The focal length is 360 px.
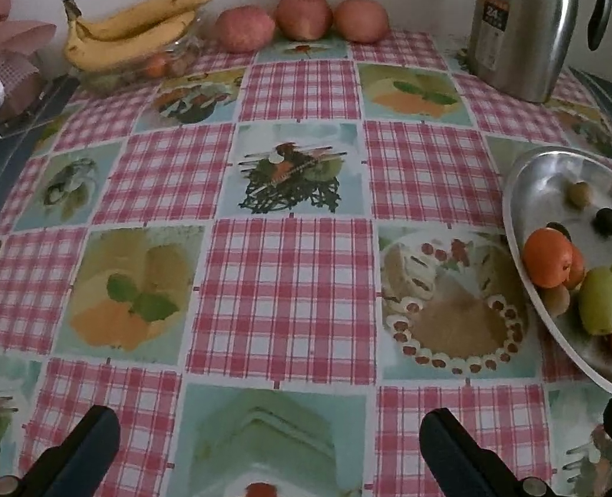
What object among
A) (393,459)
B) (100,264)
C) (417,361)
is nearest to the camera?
(393,459)

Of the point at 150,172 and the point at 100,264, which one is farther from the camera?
the point at 150,172

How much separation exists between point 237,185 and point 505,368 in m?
0.25

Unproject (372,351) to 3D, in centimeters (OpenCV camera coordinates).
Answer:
(4.2, 6.3, 21.6)

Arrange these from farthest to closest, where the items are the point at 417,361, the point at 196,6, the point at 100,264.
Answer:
the point at 196,6, the point at 100,264, the point at 417,361

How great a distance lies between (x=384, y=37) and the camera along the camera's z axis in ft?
1.45

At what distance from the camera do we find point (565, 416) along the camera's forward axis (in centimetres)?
17.9

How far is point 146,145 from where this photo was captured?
13.40 inches

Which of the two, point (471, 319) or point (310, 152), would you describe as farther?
point (310, 152)

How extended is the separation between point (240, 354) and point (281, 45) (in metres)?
0.42

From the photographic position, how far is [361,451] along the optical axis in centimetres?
18.0

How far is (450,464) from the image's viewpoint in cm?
7.9

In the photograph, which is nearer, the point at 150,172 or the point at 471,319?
the point at 471,319

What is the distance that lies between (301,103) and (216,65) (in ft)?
0.53

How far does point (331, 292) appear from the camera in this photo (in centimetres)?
24.0

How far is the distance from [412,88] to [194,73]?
268 millimetres

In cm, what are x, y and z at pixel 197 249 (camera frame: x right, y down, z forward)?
(-8.1, 0.0, 26.4)

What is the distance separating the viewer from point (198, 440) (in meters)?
0.19

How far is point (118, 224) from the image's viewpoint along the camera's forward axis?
11.18 inches

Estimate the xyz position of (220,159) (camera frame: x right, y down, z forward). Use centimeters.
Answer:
(-7.6, -8.3, 31.8)

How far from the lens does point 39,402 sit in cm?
19.8

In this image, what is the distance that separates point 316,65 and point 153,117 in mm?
197

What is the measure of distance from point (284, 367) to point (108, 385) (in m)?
0.12
